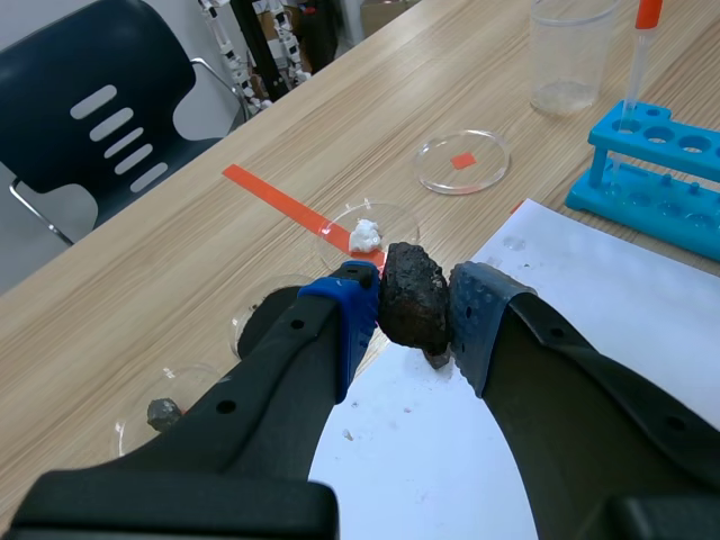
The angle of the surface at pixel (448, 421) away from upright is 89°.
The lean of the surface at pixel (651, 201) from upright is 90°.
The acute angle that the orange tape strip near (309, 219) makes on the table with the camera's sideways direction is 46°.
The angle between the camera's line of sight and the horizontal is 49°.
